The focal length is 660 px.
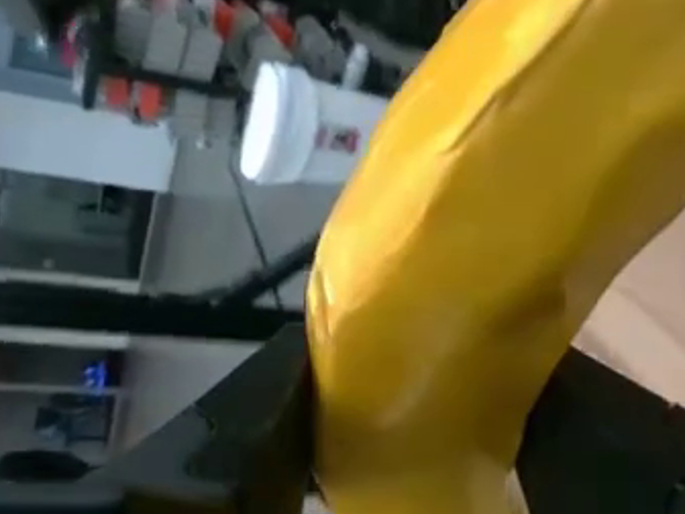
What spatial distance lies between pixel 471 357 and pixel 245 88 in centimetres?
266.3

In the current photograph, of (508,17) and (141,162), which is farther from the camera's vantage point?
(141,162)

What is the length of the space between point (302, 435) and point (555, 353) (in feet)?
0.11

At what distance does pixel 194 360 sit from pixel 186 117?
2335 mm

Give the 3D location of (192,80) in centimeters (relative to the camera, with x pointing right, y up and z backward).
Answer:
(-57.8, 67.9, -251.2)

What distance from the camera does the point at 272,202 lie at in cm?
396.5

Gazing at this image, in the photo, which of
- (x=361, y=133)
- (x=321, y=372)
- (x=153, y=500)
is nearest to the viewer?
(x=153, y=500)

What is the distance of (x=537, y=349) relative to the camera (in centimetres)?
7.8

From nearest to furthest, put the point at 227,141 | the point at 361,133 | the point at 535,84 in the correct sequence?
the point at 535,84 → the point at 361,133 → the point at 227,141

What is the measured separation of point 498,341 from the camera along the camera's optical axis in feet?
0.25

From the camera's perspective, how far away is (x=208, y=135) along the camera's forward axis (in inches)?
104.63

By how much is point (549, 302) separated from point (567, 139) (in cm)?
2.0

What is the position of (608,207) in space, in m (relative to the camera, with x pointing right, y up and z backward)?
(0.027, 0.005, -0.067)

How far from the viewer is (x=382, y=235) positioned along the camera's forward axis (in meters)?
0.07

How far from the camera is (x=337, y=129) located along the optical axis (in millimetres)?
2404

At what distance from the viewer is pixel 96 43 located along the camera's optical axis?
238.7cm

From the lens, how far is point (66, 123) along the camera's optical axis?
17.181 ft

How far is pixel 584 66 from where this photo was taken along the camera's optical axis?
0.06m

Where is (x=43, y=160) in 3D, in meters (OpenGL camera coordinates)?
(-2.434, 0.791, -5.317)

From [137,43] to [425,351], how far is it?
2.62 meters

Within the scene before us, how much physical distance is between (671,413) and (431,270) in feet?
0.10

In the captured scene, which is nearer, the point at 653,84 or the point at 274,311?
the point at 653,84

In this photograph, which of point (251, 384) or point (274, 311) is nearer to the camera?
point (251, 384)
